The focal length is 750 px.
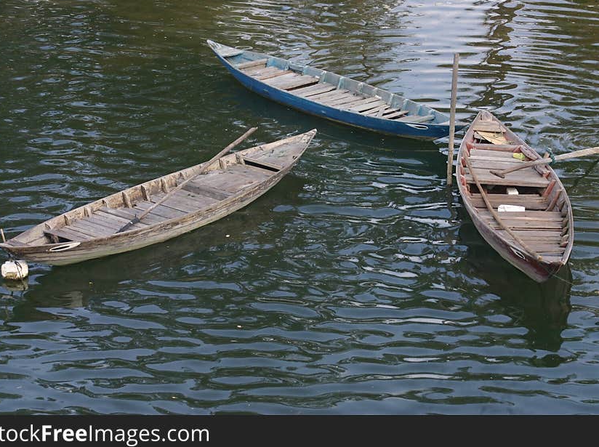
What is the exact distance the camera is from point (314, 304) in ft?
41.6

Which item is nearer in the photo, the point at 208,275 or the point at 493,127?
the point at 208,275

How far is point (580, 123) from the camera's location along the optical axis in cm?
1972

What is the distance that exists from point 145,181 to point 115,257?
3.28 metres

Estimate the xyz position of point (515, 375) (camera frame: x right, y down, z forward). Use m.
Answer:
(3.21, 2.26, 11.13)

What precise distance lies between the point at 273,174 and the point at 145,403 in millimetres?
6816

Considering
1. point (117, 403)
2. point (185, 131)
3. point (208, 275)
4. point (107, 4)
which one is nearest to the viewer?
point (117, 403)

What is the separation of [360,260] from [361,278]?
0.61 metres

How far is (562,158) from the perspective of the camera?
53.0ft

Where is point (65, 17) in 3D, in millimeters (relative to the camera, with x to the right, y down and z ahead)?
(-8418, -7412, 26879)

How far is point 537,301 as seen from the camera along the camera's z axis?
508 inches

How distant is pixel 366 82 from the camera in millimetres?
22165

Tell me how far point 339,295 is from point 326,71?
403 inches

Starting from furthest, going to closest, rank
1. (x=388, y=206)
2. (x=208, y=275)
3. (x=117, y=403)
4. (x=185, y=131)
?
(x=185, y=131), (x=388, y=206), (x=208, y=275), (x=117, y=403)

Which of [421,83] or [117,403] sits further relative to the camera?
[421,83]

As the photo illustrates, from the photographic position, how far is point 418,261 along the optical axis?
45.8 ft

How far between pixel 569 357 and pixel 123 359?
6868mm

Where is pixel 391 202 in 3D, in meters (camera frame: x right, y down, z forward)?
(1.99, -0.46, 16.21)

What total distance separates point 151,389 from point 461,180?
310 inches

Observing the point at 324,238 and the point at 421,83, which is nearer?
the point at 324,238

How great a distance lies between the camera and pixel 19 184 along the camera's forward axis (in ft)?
54.0

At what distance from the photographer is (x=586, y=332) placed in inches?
478

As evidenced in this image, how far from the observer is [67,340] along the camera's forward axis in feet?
38.6
